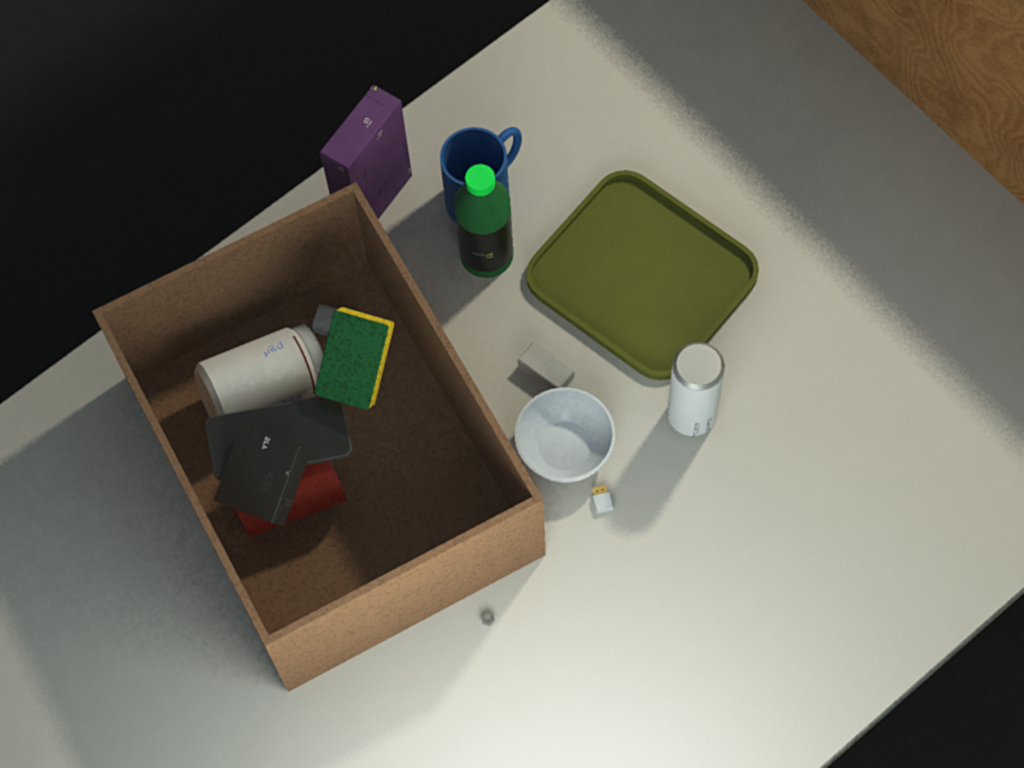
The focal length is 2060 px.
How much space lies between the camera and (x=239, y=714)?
208.7 centimetres

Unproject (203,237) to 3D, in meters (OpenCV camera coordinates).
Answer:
(-0.411, -0.195, 2.740)

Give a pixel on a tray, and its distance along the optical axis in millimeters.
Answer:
(641, 273), 2266 millimeters

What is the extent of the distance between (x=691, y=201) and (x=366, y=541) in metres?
0.53

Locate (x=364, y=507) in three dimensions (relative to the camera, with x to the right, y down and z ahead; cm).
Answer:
(-15.5, 13.0, 216.8)

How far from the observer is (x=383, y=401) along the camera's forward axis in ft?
7.27

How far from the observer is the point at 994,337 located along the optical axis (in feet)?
7.31

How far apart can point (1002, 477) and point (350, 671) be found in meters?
0.71

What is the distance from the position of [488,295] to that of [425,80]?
667mm

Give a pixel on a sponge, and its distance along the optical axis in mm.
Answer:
(354, 358), 2076 mm

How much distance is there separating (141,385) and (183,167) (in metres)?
0.44

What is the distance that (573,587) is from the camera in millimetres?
2130

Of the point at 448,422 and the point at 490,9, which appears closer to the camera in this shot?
the point at 448,422

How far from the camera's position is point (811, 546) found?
7.022 feet

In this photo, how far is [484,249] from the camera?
2208 millimetres

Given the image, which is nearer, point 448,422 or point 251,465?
point 251,465

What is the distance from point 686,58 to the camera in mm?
2376

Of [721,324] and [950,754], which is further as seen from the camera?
[950,754]

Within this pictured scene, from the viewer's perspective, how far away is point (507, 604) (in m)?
2.12
